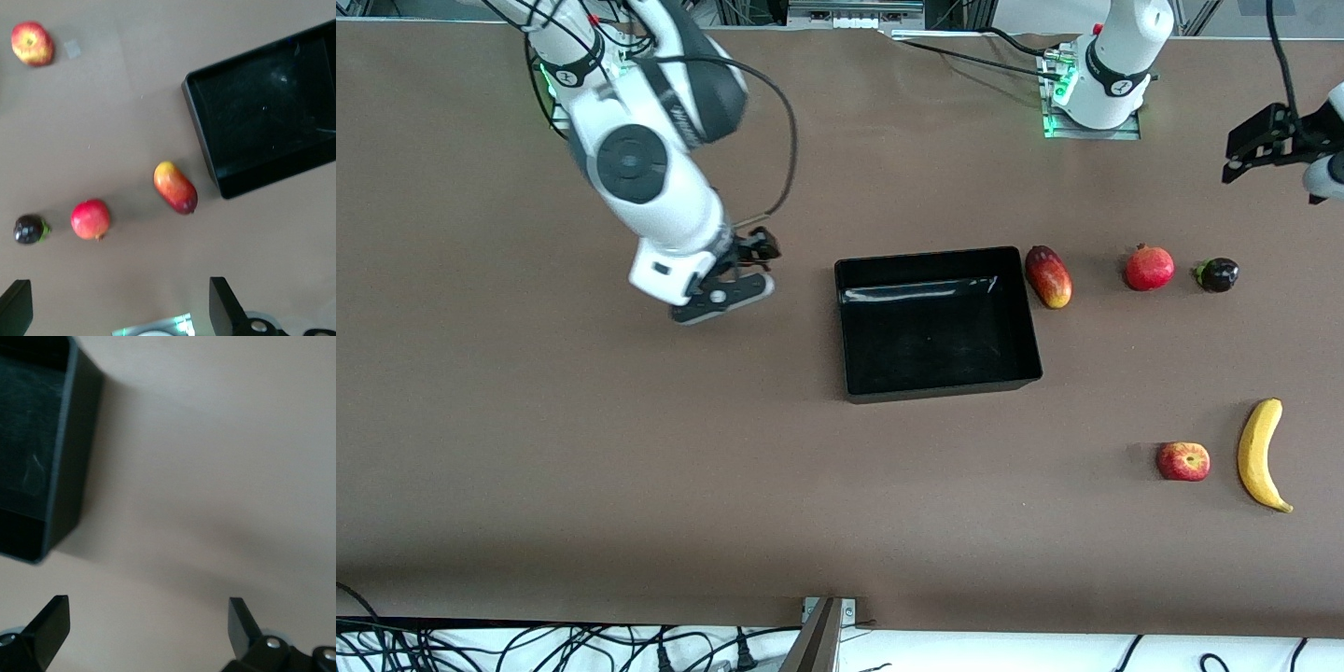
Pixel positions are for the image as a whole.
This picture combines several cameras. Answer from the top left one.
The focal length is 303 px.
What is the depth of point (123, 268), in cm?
68.6
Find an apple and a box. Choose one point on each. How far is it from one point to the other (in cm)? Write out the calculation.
Apple: pixel (33, 44), depth ≈ 51.6 cm
Box: pixel (287, 106), depth ≈ 62.3 cm
Difference in the image plane ≈ 49.8 cm
Depth difference = 62.3 - 51.6 = 10.7 cm
Straight-line distance = √(difference in the image plane² + depth difference²) = √(49.8² + 10.7²) = 50.9 cm
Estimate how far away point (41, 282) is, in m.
0.683
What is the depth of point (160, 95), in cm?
60.4
